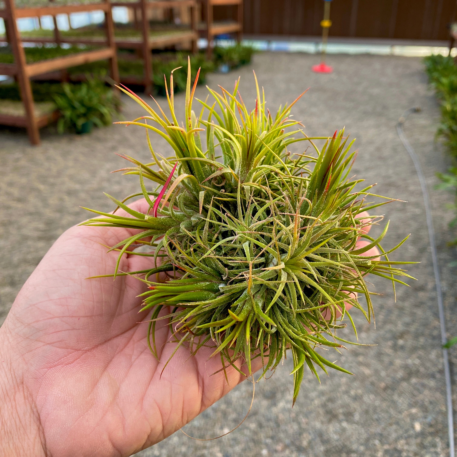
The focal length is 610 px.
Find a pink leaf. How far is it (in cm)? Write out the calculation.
Location: (162, 192)
Edges: (154, 216), (177, 161)
Size in the image = √((177 − 154)² + (216 − 161)²) = 60 px
Physical size ≈ 2.6 cm
Distance = focal length × physical size ÷ size in the image = 610 × 2.6 ÷ 60 = 26.4 cm
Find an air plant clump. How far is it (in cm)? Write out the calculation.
Location: (249, 234)
Edges: (126, 90), (343, 371)
Size in the image = √((343 − 126)² + (371 − 90)²) = 355 px
Physical size ≈ 15.8 cm
Distance = focal length × physical size ÷ size in the image = 610 × 15.8 ÷ 355 = 27.1 cm
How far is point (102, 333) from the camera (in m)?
0.291
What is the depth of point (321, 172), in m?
0.270
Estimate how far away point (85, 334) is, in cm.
28.9
